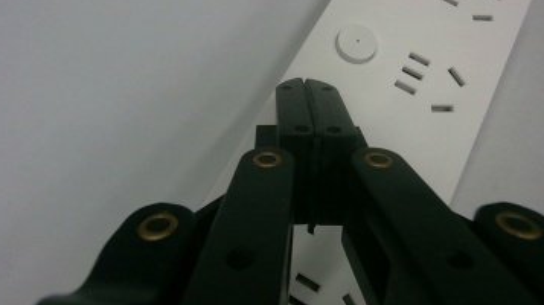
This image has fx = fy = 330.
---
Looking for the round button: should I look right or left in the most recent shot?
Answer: Right.
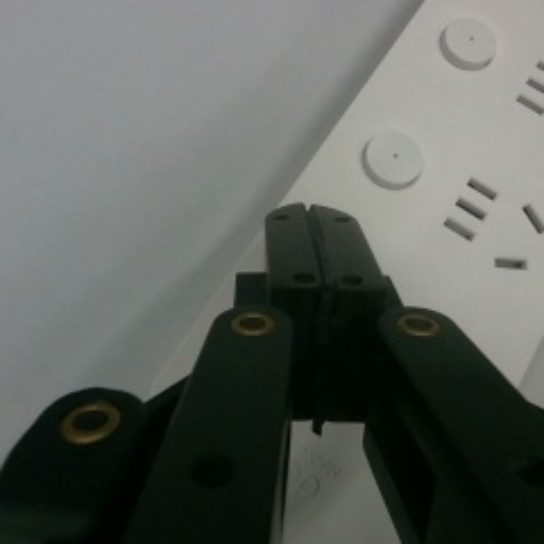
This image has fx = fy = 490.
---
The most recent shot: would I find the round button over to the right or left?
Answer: Right.
